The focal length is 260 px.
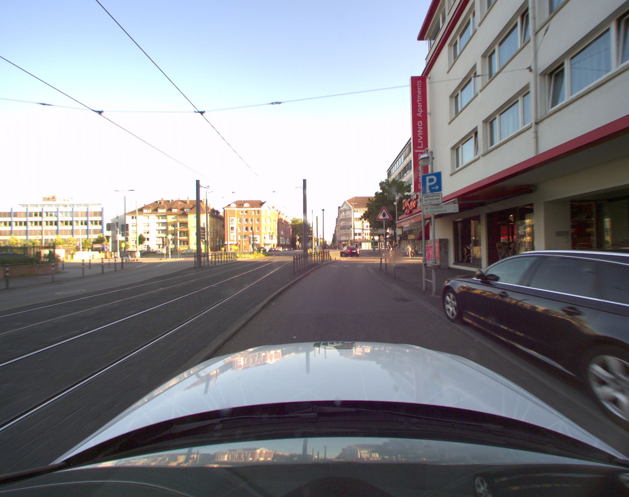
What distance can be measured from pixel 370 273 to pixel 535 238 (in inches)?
295

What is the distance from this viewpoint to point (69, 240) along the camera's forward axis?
275ft

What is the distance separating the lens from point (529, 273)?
3.09m

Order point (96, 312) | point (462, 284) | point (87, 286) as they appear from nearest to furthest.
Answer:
point (462, 284)
point (96, 312)
point (87, 286)

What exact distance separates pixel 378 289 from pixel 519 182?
5627 mm

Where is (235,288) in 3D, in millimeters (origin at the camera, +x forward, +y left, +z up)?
(9391, 2775, -1390)

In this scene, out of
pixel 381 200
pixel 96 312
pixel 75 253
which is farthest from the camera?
pixel 75 253

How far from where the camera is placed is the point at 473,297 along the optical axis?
404 cm

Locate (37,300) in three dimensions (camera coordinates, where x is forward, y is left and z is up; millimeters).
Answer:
(8704, 8649, -1610)

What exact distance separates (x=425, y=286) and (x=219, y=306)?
6.76 meters

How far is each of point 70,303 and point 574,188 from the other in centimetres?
1419

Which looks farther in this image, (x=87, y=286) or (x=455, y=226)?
(x=455, y=226)

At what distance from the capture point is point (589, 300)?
2.27m

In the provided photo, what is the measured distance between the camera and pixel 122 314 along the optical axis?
606 centimetres

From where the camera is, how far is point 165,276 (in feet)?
44.8

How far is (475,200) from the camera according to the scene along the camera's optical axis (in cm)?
811

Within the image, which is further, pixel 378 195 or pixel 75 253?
pixel 75 253

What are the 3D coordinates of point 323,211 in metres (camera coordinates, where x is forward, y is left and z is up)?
(22.77, -0.89, 3.24)

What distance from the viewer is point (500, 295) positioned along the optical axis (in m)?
3.41

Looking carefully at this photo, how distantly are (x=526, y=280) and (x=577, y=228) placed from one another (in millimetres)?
9064

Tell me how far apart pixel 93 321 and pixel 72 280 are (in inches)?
463

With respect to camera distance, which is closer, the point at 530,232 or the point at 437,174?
the point at 437,174

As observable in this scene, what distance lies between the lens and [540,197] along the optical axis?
7.64 meters
